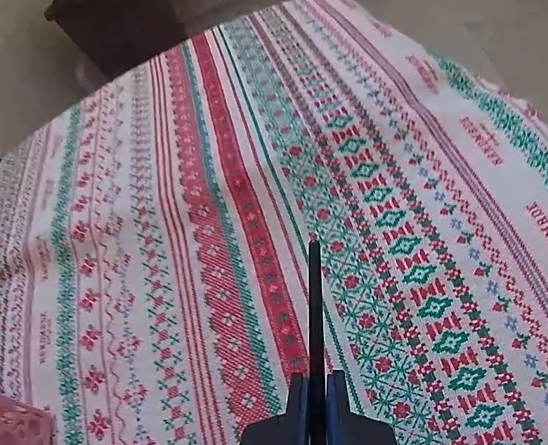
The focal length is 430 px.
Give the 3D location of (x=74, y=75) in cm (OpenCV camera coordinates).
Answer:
(-50.7, -38.3, 97.4)

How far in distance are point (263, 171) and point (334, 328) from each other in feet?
0.335

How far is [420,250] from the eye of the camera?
0.651ft

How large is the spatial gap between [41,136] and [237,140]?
292 mm

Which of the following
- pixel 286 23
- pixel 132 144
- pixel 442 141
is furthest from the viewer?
pixel 286 23

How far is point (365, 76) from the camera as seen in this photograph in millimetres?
272

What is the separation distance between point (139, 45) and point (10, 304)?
68.8 centimetres

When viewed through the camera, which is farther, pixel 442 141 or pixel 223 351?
pixel 442 141

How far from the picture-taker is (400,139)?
0.238 meters

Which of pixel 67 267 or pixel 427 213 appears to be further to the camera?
pixel 67 267

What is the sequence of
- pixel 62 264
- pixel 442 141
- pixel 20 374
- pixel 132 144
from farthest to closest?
pixel 132 144 → pixel 62 264 → pixel 20 374 → pixel 442 141

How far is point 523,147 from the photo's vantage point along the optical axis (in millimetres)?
209

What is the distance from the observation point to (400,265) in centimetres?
19.8

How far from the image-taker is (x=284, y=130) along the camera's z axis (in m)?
0.264

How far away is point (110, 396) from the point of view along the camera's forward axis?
22.1 centimetres

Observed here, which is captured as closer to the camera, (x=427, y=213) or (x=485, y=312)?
(x=485, y=312)

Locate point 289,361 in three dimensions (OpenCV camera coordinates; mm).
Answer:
(7, 64, 193)

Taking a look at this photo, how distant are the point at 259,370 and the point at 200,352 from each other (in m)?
0.035

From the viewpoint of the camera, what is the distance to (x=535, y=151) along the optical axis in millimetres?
205

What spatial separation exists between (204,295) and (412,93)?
17.5cm

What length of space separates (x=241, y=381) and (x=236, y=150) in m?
0.142

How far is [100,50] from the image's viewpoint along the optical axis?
820 mm

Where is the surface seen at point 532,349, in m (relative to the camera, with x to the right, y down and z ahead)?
(0.108, 0.051, 0.152)
